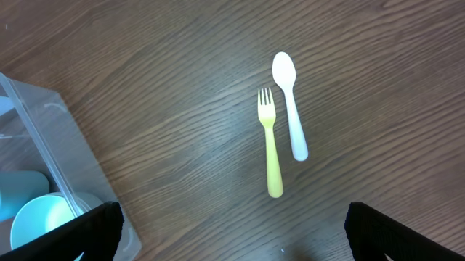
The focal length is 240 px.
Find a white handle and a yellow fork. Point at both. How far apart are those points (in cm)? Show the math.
White handle: at (296, 131), depth ≈ 34.4 cm
Yellow fork: at (267, 112), depth ≈ 35.1 cm
Offset across the image ≈ 5.1 cm
Depth offset = 35.1 - 34.4 = 0.7 cm
Distance = sqrt(offset across the image^2 + depth offset^2) = sqrt(5.1^2 + 0.7^2) = 5.1 cm
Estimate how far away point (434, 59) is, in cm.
33.3
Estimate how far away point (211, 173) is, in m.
0.364
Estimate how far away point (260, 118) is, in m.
0.352
